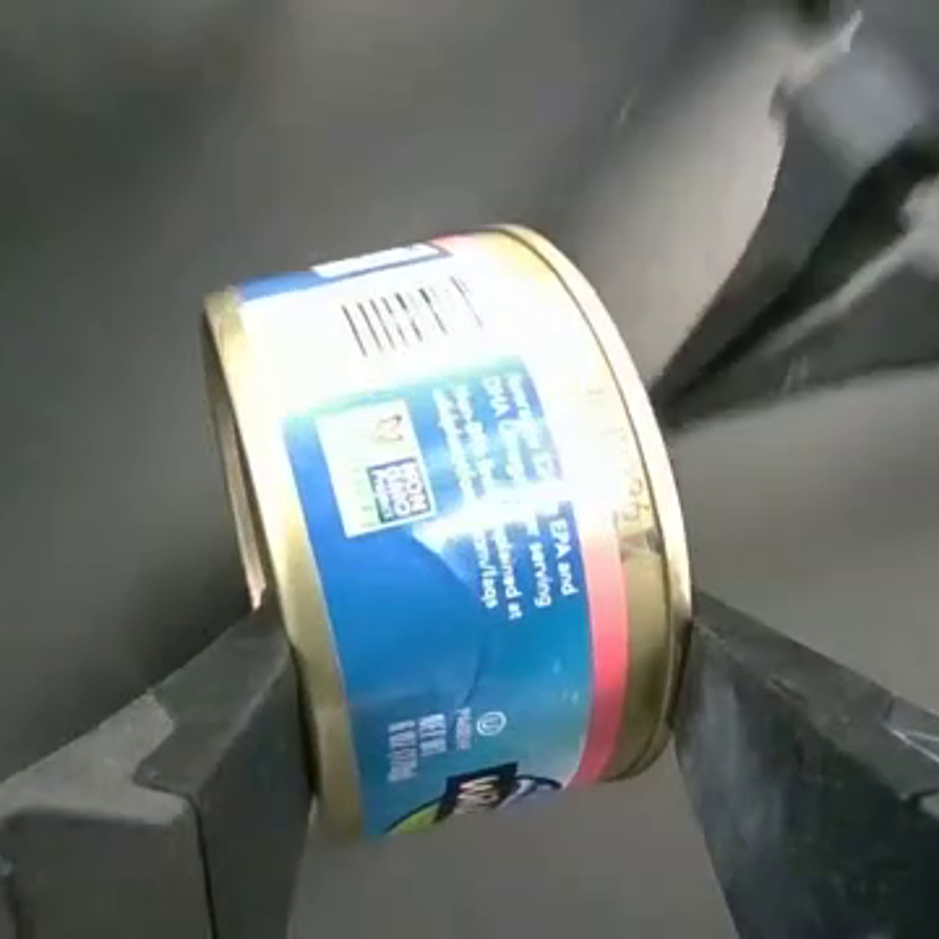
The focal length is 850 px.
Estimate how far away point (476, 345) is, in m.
0.10
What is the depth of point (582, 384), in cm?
9.6
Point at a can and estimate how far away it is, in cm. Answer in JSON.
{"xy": [455, 496], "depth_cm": 9.0}
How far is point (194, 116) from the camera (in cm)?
24.9
